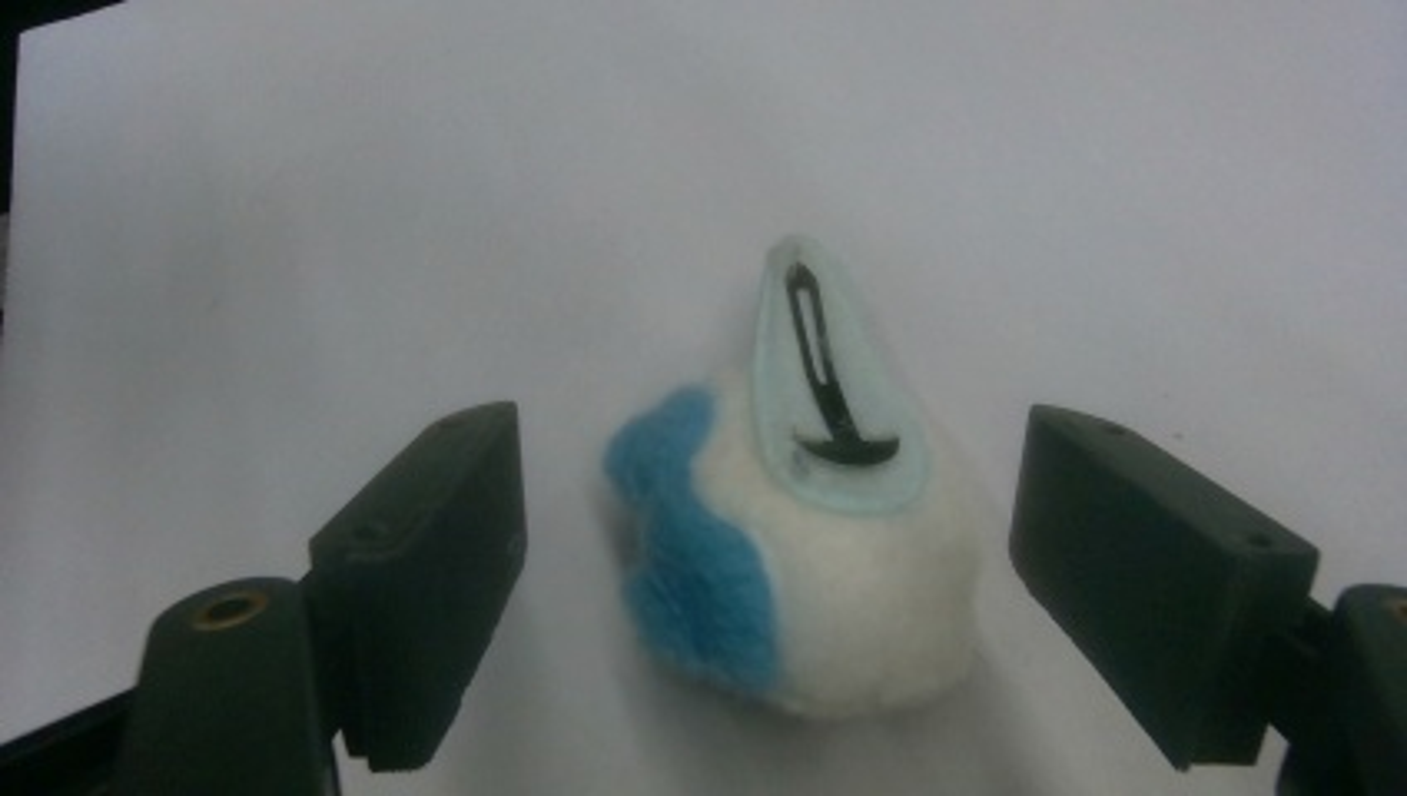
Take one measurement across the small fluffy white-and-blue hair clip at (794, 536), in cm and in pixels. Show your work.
Real size ≈ 6.2 cm
Opposite edges: (694, 381), (904, 707)
Apparent size = √((904 − 694)² + (707 − 381)²) = 388 px
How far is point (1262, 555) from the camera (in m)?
0.064
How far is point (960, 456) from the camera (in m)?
0.144
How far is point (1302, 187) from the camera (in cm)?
17.0
